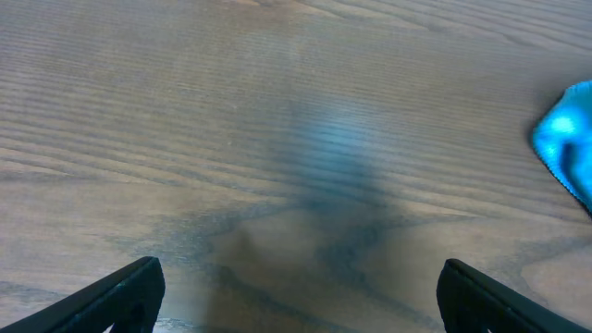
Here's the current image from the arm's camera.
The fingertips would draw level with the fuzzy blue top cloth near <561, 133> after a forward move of 5.6 inches.
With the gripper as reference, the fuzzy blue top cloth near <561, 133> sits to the right.
